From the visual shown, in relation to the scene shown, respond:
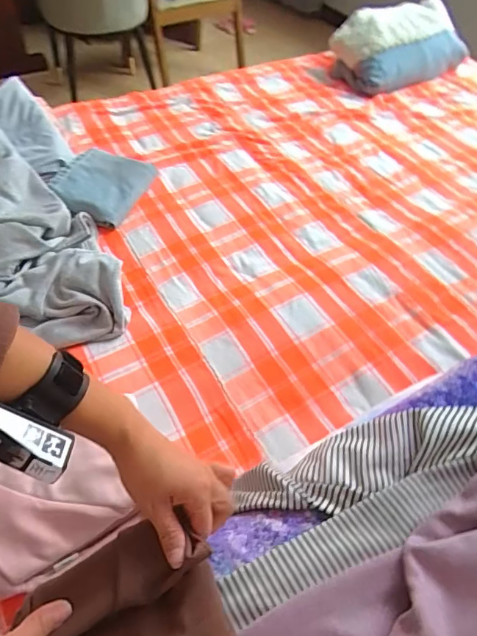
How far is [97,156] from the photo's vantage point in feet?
3.732

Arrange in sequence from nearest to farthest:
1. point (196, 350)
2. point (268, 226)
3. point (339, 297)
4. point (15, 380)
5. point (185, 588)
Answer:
point (15, 380) → point (185, 588) → point (196, 350) → point (339, 297) → point (268, 226)

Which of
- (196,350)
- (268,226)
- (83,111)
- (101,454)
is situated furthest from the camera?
(83,111)

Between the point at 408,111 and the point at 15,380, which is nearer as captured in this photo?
the point at 15,380

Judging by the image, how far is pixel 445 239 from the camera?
1012mm

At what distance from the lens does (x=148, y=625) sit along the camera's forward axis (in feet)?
1.240

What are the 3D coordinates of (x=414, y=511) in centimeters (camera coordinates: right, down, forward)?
(16.0, 17.5, 42.9)

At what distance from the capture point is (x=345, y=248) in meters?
1.003

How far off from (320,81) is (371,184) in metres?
0.529

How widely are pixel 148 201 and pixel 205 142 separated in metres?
0.271

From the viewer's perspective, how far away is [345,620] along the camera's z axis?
37.5 cm

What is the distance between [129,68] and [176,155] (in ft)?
5.574

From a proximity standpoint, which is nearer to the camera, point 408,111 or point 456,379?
point 456,379

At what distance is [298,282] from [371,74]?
2.782 feet

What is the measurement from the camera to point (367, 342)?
0.834 meters

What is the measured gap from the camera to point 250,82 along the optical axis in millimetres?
1475

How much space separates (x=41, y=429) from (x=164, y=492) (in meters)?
0.114

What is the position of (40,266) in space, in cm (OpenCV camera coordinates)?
(-38.1, -9.9, 91.1)

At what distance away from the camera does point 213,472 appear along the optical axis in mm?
429

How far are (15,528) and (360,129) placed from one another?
1.229m

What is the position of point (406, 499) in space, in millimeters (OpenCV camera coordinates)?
(155, 168, 436)

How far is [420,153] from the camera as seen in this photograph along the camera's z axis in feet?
4.158

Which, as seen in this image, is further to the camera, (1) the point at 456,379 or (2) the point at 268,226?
(2) the point at 268,226
